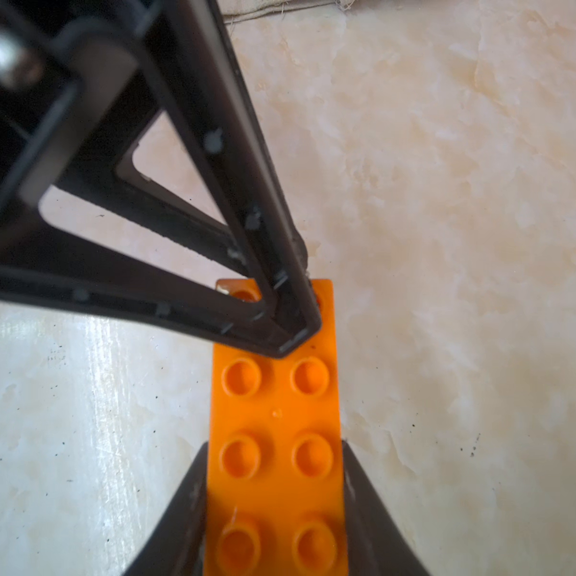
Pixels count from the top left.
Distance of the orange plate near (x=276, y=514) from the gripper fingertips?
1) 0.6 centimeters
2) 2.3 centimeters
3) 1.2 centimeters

2)

